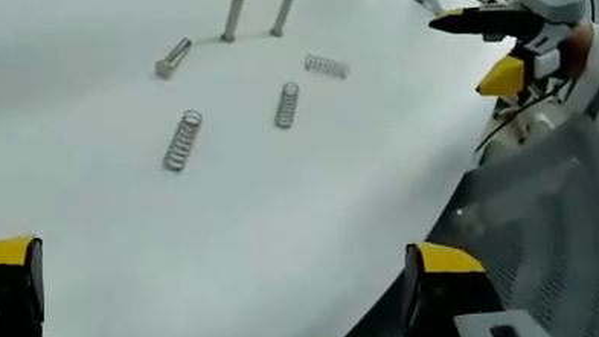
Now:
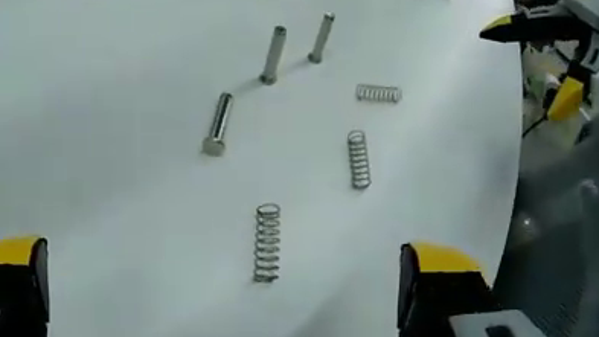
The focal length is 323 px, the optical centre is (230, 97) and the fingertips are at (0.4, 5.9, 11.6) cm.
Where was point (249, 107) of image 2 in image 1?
[205, 54]
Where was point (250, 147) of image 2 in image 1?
[196, 80]
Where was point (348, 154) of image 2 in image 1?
[279, 101]
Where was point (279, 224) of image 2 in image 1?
[195, 133]
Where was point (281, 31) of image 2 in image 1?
out of view
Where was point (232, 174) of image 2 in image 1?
[171, 93]
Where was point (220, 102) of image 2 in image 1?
[180, 44]
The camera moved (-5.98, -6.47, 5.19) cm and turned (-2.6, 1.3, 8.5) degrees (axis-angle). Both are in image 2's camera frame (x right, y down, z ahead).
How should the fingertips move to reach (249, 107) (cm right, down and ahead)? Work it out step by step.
In image 1: (205, 54)
Lens distortion: small
Without the rotation = (205, 54) rotated by (2.6, -1.3, -8.5) degrees = (190, 44)
Disparity in y = 44 − 107 = -63 px
Pixels from centre = 44 − 97 = -53 px
Depth = (focal length × move down − pixels from centre × move ahead) / disparity = (323 × (-6.47) − (-53) × 5.19) / (-63) = (-2089.81 − (-275.07)) / (-63) = -1814.74 / (-63) = 28.8 cm
Right of the camera = (x − centre x) × depth / focal length = (249 − 230) × 28.8 / 323 = 1.7 cm
Down from the camera = (y − centre y) × depth / focal length = (107 − 97) × 28.8 / 323 = 0.9 cm
Offset = (right, down, depth) − fingertips = (1.7, 0.9, 28.8) − (0.4, 5.9, 11.6) = (1.3, -5.0, 17.2) cm
Is that point where the fingertips would close? no
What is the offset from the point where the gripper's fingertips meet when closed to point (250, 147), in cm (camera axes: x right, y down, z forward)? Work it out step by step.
In image 1: (196, 80)
Lens distortion: small
Without the rotation = (196, 80) rotated by (2.6, -1.3, -8.5) degrees = (185, 71)
Disparity in y = 71 − 147 = -76 px
Pixels from centre = 71 − 97 = -26 px
Depth = (focal length × move down − pixels from centre × move ahead) / disparity = (323 × (-6.47) − (-26) × 5.19) / (-76) = (-2089.81 − (-134.94)) / (-76) = -1954.87 / (-76) = 25.7 cm
Right of the camera = (x − centre x) × depth / focal length = (250 − 230) × 25.7 / 323 = 1.6 cm
Down from the camera = (y − centre y) × depth / focal length = (147 − 97) × 25.7 / 323 = 4.0 cm
Offset = (right, down, depth) − fingertips = (1.6, 4.0, 25.7) − (0.4, 5.9, 11.6) = (1.2, -1.9, 14.1) cm
Is that point where the fingertips would close? no
